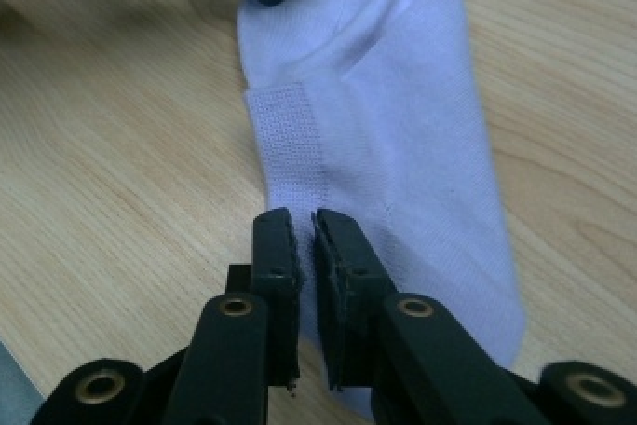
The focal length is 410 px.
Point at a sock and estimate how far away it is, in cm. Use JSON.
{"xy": [365, 110], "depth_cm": 10.5}
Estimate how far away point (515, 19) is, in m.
0.14
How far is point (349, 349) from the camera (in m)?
0.07
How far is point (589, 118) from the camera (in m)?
0.12
